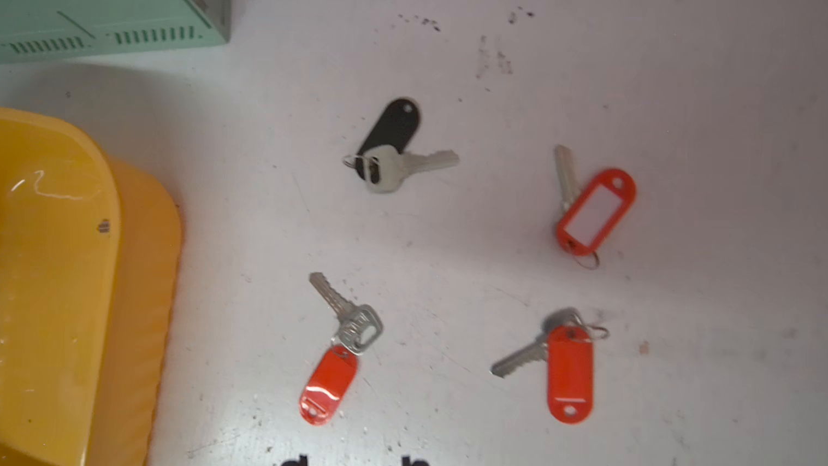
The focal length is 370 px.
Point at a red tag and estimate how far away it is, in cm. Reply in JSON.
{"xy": [326, 387], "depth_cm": 22.1}
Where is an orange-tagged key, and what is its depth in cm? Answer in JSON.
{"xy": [603, 202], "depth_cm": 19.5}
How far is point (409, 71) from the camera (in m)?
0.217
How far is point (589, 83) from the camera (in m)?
0.199
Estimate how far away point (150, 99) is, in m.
0.248
